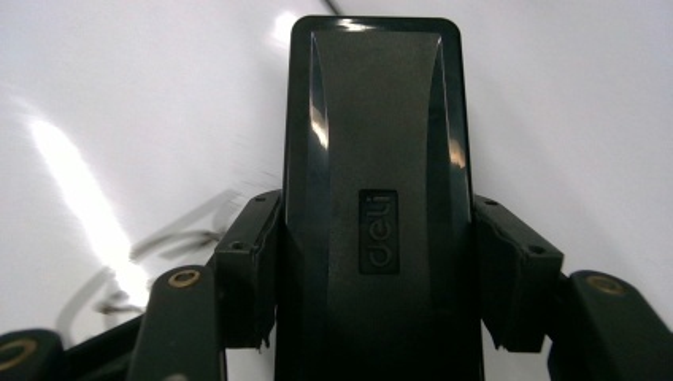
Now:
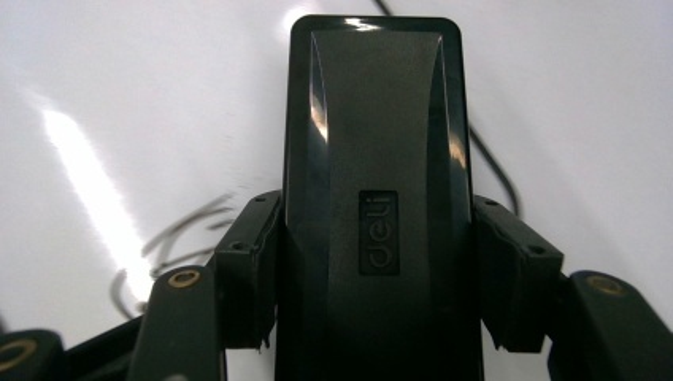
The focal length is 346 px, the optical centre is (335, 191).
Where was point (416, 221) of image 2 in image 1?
moved
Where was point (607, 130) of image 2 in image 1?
[567, 136]
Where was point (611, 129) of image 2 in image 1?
[572, 134]
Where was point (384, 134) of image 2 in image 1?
moved
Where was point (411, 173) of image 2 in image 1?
moved
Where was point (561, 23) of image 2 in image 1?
[519, 28]
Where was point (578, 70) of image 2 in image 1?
[537, 76]
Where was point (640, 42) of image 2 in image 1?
[598, 45]
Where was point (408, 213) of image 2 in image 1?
moved
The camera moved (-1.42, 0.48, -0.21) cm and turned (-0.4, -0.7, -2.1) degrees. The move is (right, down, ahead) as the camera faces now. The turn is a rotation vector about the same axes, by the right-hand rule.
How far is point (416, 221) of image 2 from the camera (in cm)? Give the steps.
Same point in image 1: it moved, so can't triangulate
Estimated depth ≈ 7.7 cm
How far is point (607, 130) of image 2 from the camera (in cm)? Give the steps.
Same point in image 1: (567, 136)
Lens distortion: small
Without the rotation = (567, 136) rotated by (0.4, 0.7, 2.1) degrees = (575, 142)
Disparity in x = 575 - 607 = -32 px
Pixels from centre = 575 - 335 = 240 px
Depth = (focal length * move right - pixels from centre * move ahead) / disparity = (346 * (-1.42) - 240 * (-0.21)) / (-32) = (-491.32 - (-50.4)) / (-32) = -440.92 / (-32) = 13.8 cm
